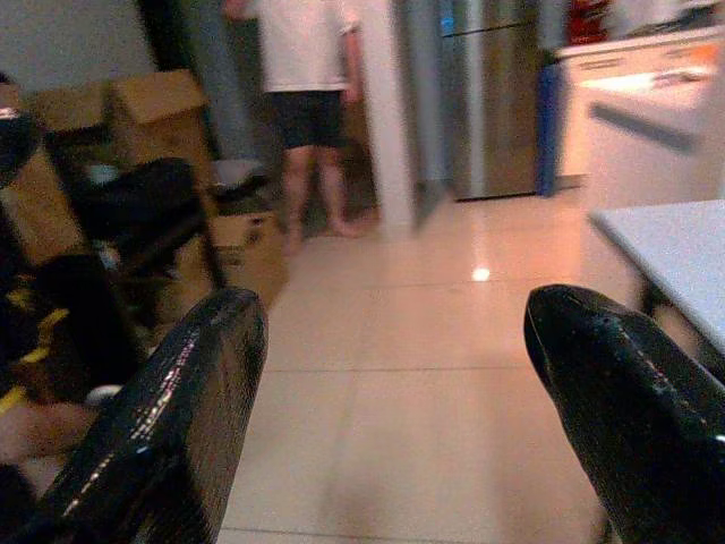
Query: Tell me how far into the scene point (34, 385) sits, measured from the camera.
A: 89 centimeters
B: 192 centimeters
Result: A: 89 centimeters
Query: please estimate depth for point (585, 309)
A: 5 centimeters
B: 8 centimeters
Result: B: 8 centimeters
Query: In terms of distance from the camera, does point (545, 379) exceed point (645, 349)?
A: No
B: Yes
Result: B: Yes
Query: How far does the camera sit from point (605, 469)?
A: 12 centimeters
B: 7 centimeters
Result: B: 7 centimeters
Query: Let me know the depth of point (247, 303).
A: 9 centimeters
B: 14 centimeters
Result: A: 9 centimeters
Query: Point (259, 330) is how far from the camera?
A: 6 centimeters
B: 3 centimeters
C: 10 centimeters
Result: C: 10 centimeters
